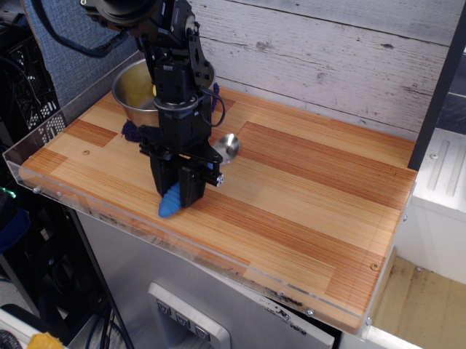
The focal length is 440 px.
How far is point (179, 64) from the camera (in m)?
0.37
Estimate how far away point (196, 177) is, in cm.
41.9
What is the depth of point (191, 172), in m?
0.41
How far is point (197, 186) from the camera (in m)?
0.44
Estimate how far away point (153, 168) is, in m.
0.44
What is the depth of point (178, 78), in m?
0.37
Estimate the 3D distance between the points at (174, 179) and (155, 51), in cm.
13.5
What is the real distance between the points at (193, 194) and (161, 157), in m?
0.05
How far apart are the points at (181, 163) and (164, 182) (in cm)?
3.6
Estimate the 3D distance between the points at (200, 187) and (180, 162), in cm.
3.7
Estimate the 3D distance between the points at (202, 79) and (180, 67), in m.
0.03
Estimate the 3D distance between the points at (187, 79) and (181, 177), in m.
0.09
